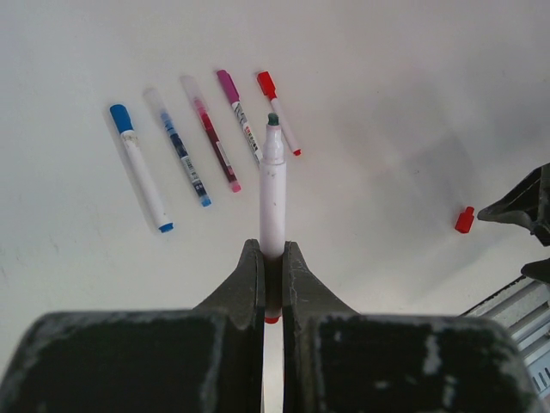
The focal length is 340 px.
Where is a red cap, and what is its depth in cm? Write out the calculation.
Position in the image: (264, 79)
Opposite edges: (260, 72), (274, 98)
Span in pixels = sqrt((274 - 260)**2 + (98 - 72)**2) = 30 px
True span ~ 3.4 cm
Distance from the camera = focal length * true span / span in pixels = 340 * 3.4 / 30 = 38.5 cm
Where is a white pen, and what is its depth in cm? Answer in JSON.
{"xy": [271, 165], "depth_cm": 10.8}
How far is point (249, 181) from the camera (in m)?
0.374
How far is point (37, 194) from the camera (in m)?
0.328
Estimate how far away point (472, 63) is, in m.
0.469
